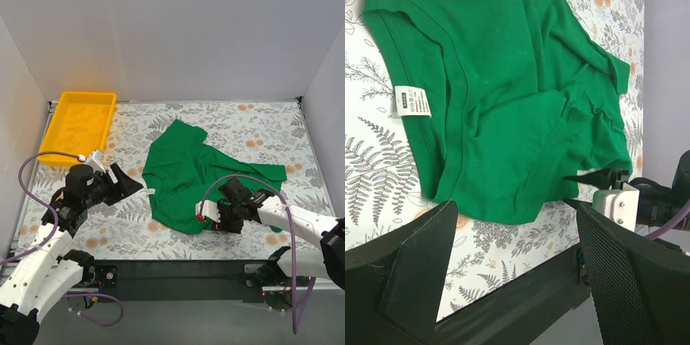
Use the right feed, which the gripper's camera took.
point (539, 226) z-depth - 44.8 centimeters.
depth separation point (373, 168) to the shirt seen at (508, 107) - 10.9 centimeters.
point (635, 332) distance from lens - 7.6 centimeters.
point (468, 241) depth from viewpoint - 34.6 centimeters.
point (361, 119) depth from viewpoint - 25.1 centimeters.
